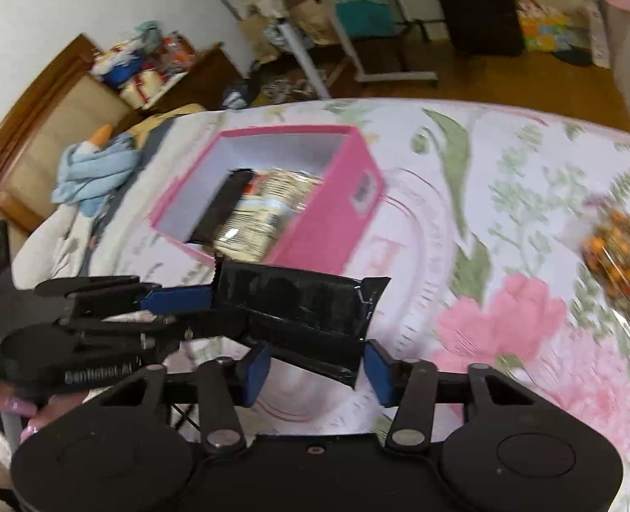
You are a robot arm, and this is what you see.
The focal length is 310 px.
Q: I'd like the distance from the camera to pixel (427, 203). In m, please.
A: About 0.362 m.
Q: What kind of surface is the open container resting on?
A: It is resting on a table covered with a floral-patterned cloth or covering.
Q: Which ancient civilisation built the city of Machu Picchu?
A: The Inca civilisation
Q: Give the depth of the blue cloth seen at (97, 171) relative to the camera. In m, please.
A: The camera is 0.856 m from the blue cloth seen at (97, 171).
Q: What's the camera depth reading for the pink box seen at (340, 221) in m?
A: Roughly 0.346 m from the viewpoint.
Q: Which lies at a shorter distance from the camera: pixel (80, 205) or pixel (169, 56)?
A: Pixel (80, 205) is closer.
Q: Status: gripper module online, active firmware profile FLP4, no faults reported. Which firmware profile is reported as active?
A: The active firmware profile is FLP4.
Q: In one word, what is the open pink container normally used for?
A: Storage
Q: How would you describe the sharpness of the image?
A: Slightly soft and blurry
